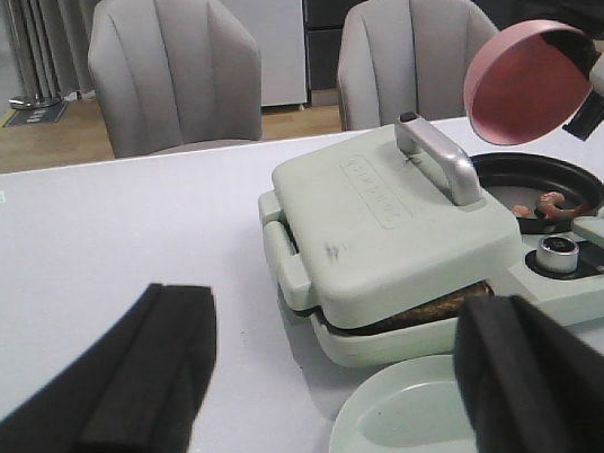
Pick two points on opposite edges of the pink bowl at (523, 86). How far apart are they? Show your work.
Real span ≈ 12.0 cm
Opposite edges: (527, 20), (527, 141)
Apparent span = 141 - 20 = 121 px
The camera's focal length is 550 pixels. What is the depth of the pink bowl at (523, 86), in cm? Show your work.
Distance from the camera = focal length · real span / apparent span = 550 · 12.0 / 121 = 54.5 cm
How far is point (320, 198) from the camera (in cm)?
51.5
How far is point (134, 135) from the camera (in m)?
1.626
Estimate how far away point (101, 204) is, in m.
0.754
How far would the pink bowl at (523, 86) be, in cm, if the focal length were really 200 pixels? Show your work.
Distance from the camera = focal length · real span / apparent span = 200 · 12.0 / 121 = 19.8 cm
